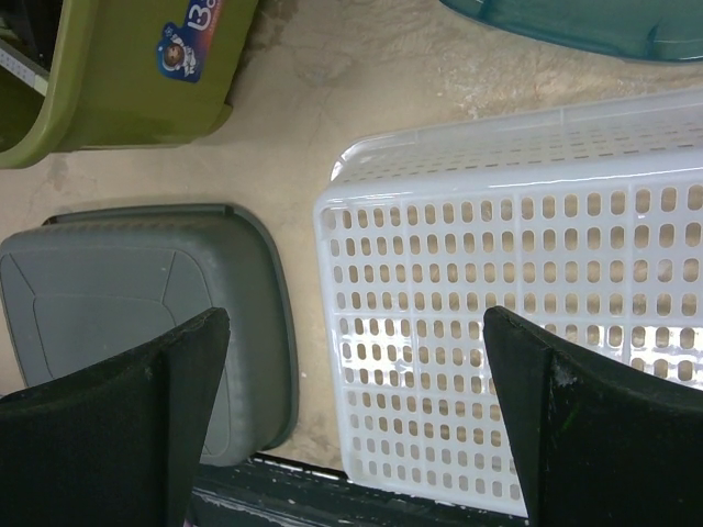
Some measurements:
Question: Is the grey bin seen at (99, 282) on the gripper's right or left side?
Answer: left

Question: remaining gripper advance to the grey bin?
Answer: 15.7cm

